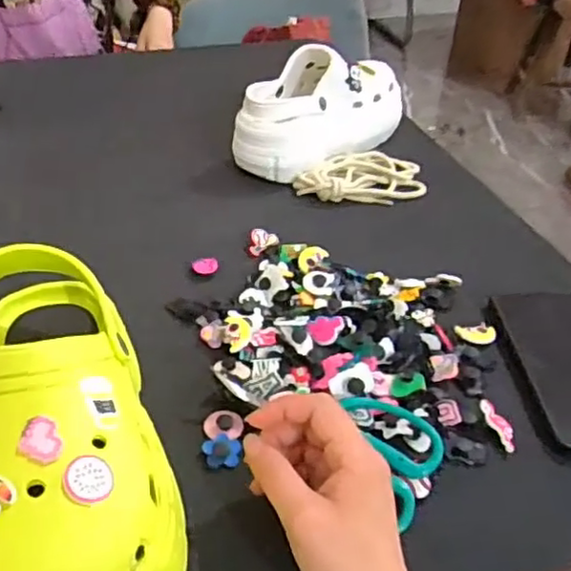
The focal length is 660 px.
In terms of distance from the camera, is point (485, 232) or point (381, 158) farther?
point (381, 158)

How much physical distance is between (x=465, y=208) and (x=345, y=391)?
0.305 m

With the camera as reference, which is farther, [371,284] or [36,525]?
[371,284]

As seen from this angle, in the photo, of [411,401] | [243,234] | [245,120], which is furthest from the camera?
[245,120]

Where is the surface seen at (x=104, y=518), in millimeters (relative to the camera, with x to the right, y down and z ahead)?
(-85, 109, 303)

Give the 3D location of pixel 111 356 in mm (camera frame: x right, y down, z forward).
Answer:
(-104, 42, 385)

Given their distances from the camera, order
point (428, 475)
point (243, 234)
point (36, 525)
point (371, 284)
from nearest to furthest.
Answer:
point (36, 525) < point (428, 475) < point (371, 284) < point (243, 234)

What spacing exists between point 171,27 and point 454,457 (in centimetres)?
114.2

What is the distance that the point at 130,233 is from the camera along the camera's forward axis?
645 millimetres

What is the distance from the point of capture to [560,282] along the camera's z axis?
593mm

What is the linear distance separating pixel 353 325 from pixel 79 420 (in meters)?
0.244

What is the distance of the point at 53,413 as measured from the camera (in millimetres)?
318

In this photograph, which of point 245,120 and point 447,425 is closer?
point 447,425

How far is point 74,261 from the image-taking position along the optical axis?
0.405 m

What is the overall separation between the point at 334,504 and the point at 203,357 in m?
0.199

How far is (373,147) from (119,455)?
22.36 inches

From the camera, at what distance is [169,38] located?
1.300m

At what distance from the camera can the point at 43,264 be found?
1.331ft

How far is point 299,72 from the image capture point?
0.778 m

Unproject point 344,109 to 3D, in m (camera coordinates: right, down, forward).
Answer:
(0.066, -0.201, 0.759)

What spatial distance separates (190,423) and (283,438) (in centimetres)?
9.8

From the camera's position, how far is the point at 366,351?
49.3 centimetres

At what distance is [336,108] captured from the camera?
0.750 meters
